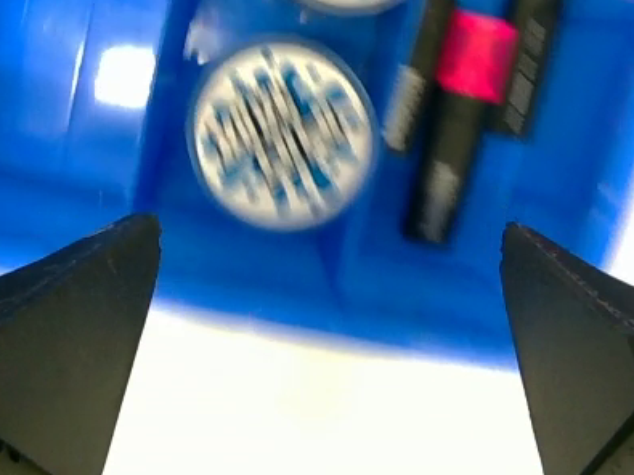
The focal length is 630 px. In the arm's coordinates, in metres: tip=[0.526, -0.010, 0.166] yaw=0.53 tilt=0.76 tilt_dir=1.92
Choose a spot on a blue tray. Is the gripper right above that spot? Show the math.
Blue tray: at (32, 13)
Going straight down, the gripper lands at: (302, 184)
Gap right in the image ≈ -0.104 m
Gap up in the image ≈ 0.062 m
Image right, in the arm's axes = (cos(yaw), sin(yaw)) = (cos(0.53), sin(0.53)) = (0.863, 0.506)
Image up, in the arm's axes = (-sin(yaw), cos(yaw)) = (-0.506, 0.863)
Move = gap right * image right + gap up * image up = -0.104 * (0.863, 0.506) + 0.062 * (-0.506, 0.863) = (-0.121, 0.001) m
Target = tip + move = (0.526, -0.010) + (-0.121, 0.001) = (0.405, -0.009) m
Distance to move = sqrt((-0.121)^2 + 0.001^2) = 0.121 m
Lined up (within 0.02 m)? 0.121 >= 0.02, so no
